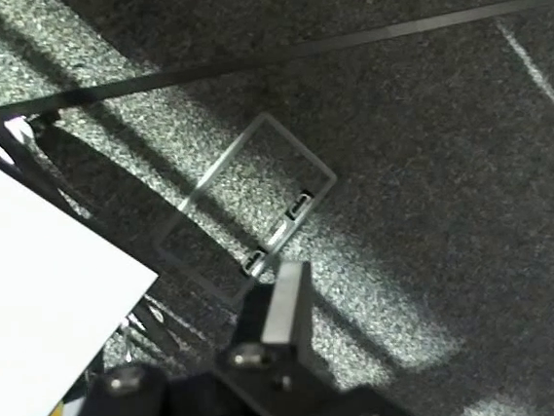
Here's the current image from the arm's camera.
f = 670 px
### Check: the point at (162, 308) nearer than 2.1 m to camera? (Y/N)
Y.

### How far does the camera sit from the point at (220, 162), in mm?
1313 mm.

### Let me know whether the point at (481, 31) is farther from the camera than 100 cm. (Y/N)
Y.

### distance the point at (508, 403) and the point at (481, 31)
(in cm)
90.5 cm.

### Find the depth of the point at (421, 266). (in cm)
147.0 cm.

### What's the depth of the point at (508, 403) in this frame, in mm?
1604 mm.

